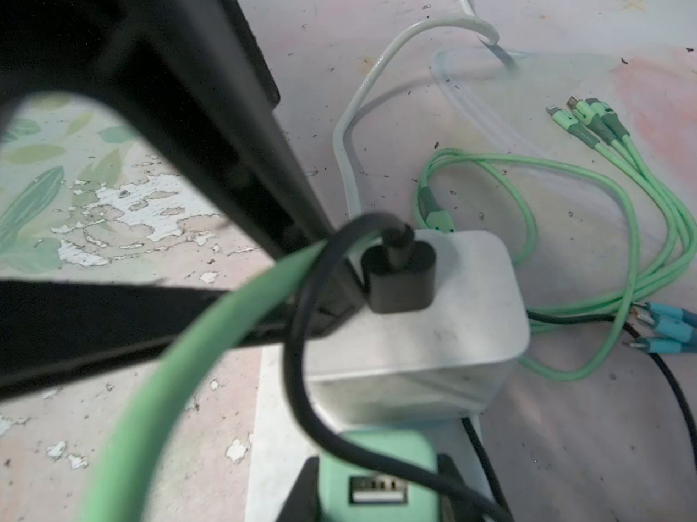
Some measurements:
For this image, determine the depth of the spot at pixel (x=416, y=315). about 8.7 cm
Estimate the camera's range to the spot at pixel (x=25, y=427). about 16.9 cm
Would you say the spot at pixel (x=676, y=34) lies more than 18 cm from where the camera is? yes
